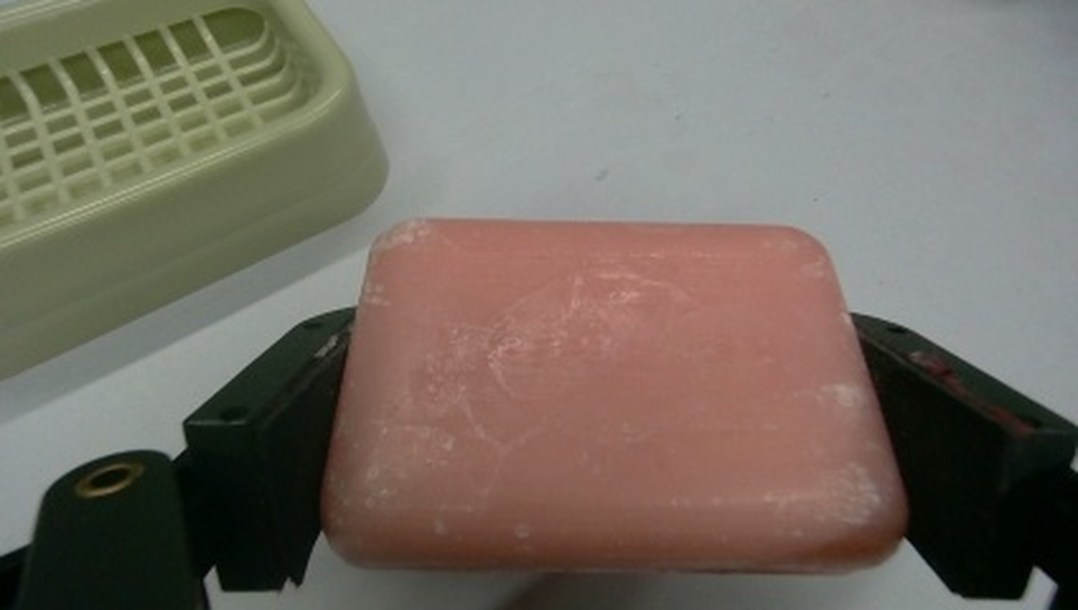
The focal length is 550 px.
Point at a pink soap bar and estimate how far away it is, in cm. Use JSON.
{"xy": [611, 392], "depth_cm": 7.2}
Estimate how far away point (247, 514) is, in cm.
6.4
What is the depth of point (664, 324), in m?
0.077
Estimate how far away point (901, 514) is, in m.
0.067
